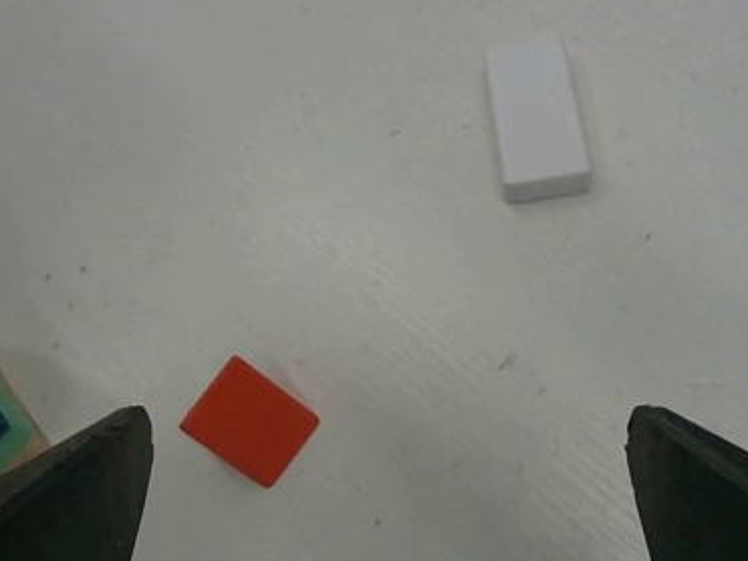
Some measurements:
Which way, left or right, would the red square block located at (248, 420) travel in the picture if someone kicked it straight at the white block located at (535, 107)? right
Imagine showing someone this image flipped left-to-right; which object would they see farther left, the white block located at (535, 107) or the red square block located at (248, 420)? the white block
